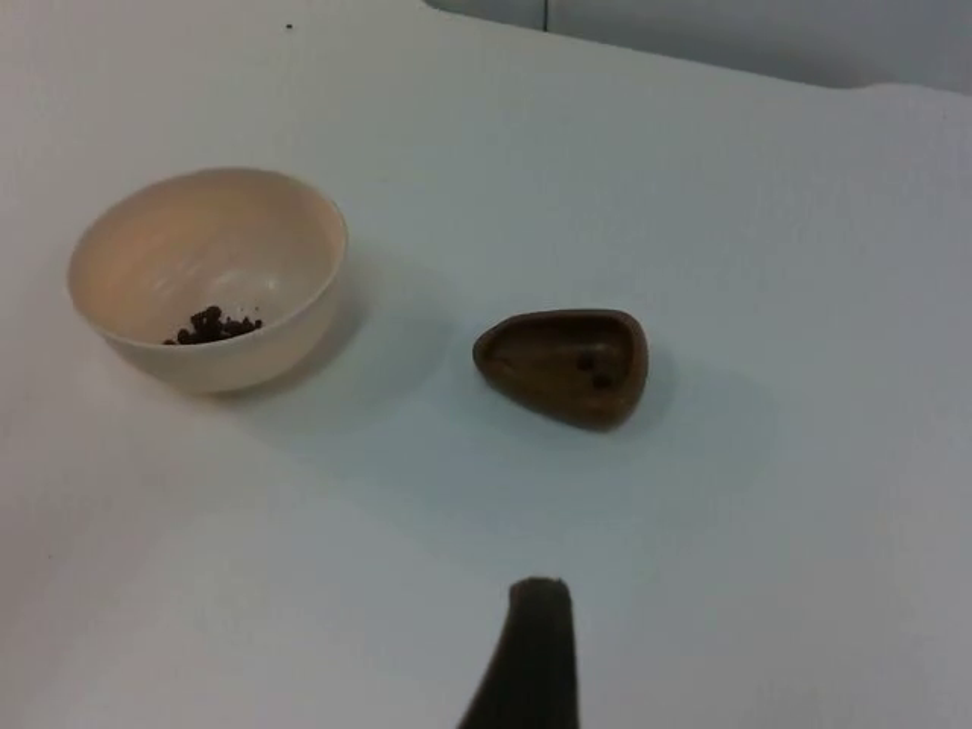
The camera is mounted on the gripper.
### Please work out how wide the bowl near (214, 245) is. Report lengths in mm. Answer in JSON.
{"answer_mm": 139}

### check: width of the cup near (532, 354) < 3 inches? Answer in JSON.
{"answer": false}

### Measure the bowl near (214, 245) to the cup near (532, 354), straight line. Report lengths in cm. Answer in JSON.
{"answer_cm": 20.2}

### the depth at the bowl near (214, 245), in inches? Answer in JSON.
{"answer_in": 21.8}

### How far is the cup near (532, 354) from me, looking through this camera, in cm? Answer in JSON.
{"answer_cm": 51.6}

